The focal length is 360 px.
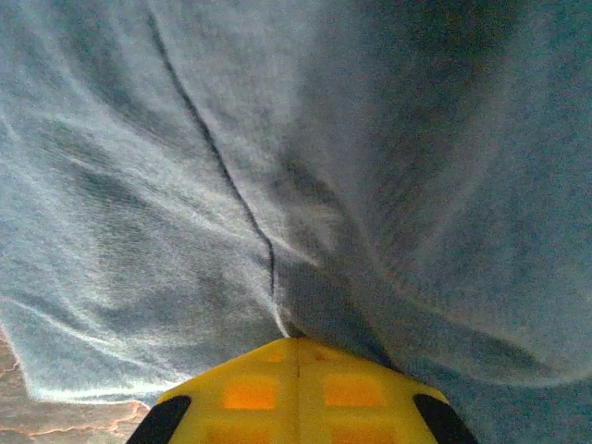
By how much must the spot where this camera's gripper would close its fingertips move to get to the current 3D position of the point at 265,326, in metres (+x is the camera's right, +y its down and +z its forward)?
(-0.010, -0.005, 0.007)

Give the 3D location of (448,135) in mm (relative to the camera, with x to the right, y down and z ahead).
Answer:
(30, -17, 73)

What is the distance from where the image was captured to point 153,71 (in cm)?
7.9

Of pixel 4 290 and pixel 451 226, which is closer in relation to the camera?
pixel 451 226

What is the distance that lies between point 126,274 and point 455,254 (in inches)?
3.35

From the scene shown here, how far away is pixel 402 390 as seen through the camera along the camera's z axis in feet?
0.213

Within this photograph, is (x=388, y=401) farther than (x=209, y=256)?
No

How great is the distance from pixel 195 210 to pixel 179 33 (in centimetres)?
4.0

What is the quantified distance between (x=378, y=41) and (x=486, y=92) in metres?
0.023

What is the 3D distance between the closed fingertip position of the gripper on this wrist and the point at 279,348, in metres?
0.012

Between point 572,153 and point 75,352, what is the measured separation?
15.0 cm

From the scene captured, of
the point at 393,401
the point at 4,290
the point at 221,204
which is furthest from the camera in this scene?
the point at 4,290

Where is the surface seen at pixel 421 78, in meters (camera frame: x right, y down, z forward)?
(0.023, -0.027, 0.069)

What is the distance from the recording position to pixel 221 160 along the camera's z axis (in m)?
0.082

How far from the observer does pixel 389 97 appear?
0.071m

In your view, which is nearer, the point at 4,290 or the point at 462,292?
the point at 462,292

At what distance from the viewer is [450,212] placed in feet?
0.253

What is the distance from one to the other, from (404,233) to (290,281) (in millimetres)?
31

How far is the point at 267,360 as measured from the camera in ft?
0.255

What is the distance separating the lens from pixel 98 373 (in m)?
0.123

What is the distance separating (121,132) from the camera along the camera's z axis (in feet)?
0.277

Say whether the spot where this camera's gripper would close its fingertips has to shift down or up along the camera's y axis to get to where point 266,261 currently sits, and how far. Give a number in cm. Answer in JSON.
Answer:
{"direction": "up", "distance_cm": 2.4}

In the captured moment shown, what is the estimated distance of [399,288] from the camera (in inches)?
3.28

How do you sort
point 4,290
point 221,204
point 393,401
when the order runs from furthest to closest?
point 4,290
point 221,204
point 393,401

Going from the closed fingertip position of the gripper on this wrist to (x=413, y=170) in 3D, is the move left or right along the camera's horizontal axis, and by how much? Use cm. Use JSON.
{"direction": "right", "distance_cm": 2.3}

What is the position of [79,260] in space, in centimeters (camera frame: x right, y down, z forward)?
(-6.2, 1.2, 10.1)

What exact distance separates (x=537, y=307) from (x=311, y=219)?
0.053 m
